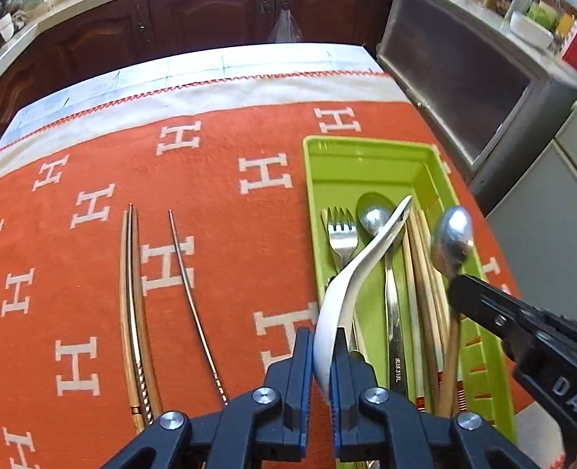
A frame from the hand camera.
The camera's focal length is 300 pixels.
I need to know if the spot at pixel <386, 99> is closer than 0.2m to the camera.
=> no
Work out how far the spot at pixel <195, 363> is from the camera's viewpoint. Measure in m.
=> 0.189m
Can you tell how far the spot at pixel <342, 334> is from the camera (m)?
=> 0.107m
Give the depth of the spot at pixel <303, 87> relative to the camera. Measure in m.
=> 0.360m
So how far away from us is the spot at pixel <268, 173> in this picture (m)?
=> 0.279m
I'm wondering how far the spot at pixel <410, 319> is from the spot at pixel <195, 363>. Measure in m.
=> 0.159m
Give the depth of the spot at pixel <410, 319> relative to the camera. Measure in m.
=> 0.207m
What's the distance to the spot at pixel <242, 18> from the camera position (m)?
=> 0.741m
